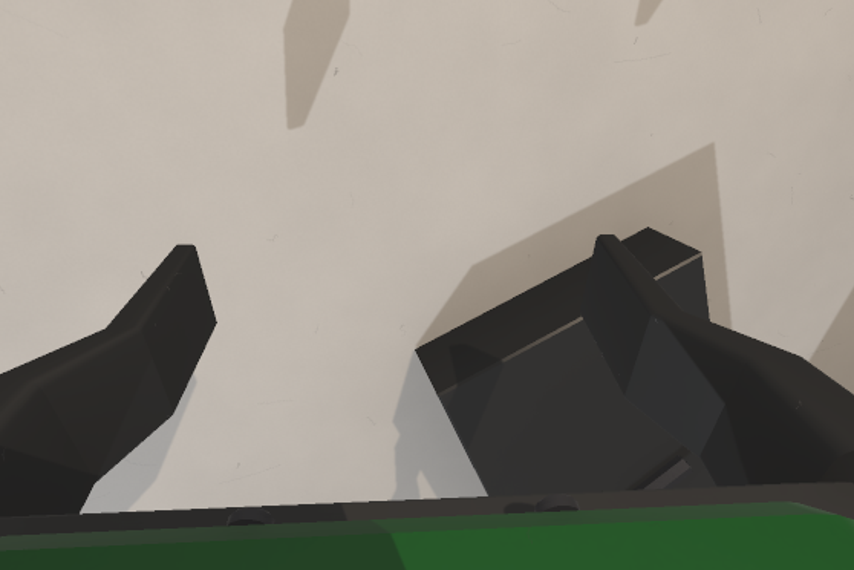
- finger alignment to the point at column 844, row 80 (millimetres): right: 180, up: 23
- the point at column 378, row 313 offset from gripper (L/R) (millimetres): left: 8
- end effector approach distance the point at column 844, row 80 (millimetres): 98
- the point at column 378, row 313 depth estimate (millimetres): 172
